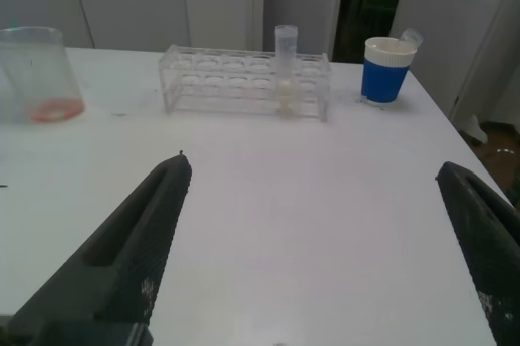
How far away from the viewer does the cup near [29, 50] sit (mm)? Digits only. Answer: 381
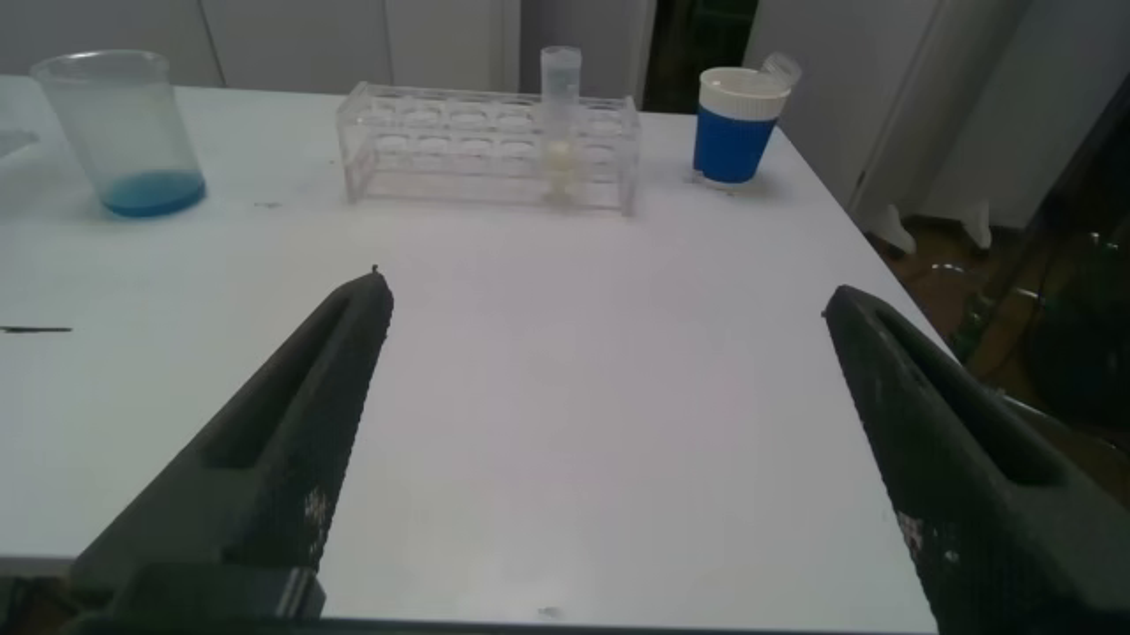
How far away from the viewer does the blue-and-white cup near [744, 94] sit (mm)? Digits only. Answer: 473
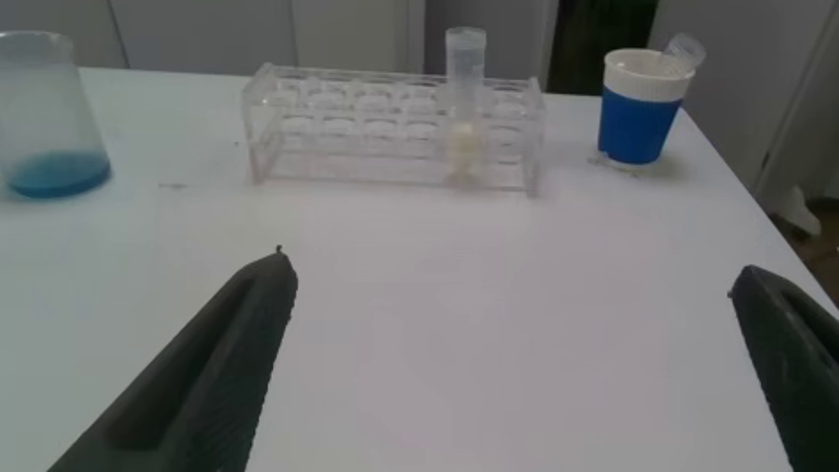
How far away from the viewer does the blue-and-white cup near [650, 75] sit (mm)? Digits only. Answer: 514
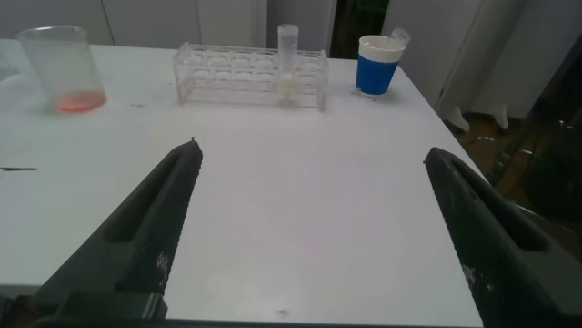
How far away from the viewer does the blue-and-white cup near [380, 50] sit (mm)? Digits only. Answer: 479
